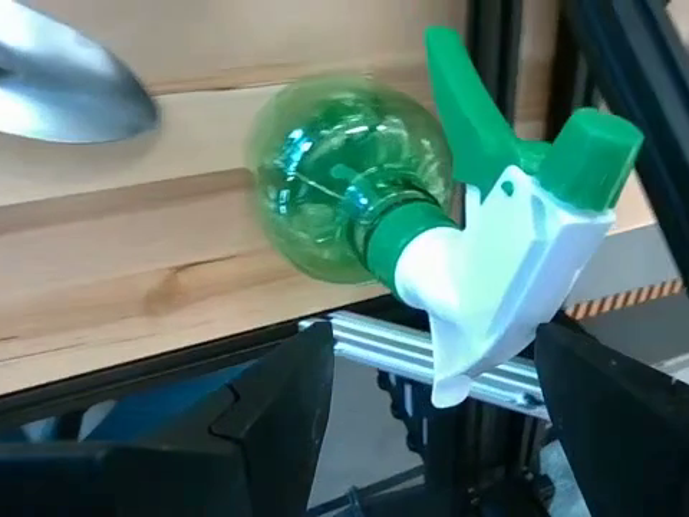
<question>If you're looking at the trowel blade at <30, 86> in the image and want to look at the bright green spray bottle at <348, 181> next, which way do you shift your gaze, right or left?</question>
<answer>right</answer>
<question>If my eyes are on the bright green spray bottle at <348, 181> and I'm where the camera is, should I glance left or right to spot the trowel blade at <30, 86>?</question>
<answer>left</answer>
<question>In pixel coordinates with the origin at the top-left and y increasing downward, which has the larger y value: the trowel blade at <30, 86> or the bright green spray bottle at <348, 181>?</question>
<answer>the bright green spray bottle</answer>
